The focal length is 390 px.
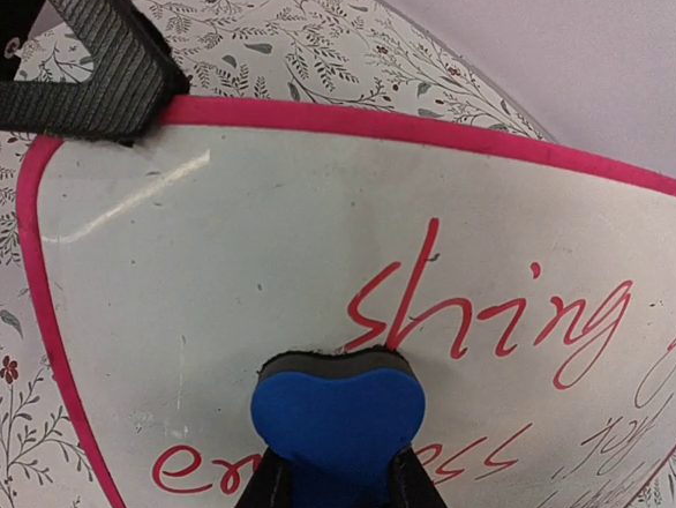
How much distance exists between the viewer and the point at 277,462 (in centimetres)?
8.1

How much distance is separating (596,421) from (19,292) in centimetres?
37.3

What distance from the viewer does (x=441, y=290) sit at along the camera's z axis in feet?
0.302

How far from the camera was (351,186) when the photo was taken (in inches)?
3.10

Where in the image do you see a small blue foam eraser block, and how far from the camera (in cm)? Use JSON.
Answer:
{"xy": [335, 419], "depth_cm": 7.8}

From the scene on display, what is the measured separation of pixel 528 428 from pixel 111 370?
139 mm

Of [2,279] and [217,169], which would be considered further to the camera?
[2,279]

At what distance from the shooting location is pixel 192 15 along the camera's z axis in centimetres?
38.2

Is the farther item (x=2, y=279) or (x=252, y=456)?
(x=2, y=279)

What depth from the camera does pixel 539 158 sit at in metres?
0.084

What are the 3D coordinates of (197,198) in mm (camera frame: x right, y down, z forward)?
(-28, -11, 74)

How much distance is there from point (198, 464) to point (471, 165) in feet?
0.375

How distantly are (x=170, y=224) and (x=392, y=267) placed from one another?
4.9 cm

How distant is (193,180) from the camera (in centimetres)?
7.3

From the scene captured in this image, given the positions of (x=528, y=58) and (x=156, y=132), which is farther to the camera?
(x=528, y=58)

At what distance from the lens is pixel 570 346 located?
110 millimetres

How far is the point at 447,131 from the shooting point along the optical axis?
0.257 feet

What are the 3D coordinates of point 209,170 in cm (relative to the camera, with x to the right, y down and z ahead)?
(-2.5, -1.6, 7.2)
